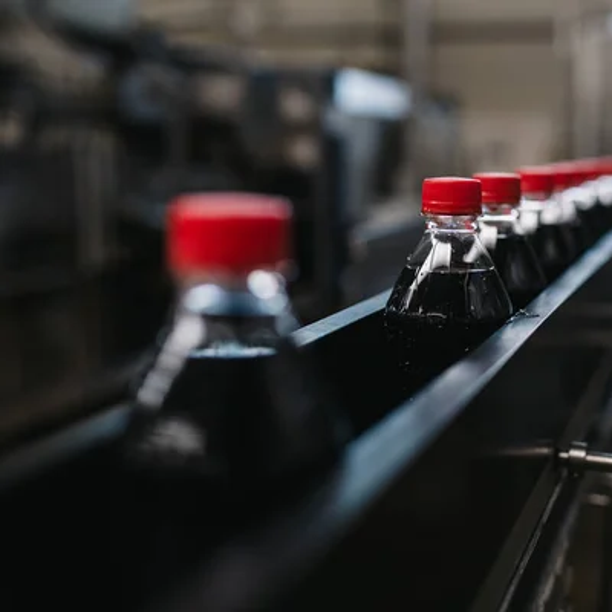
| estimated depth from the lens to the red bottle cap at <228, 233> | 0.36 m |
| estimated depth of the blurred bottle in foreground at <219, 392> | 0.37 m |
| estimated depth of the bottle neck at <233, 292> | 0.38 m |
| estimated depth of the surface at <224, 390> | 0.37 m |
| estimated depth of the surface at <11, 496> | 0.35 m |
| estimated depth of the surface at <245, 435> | 0.36 m |
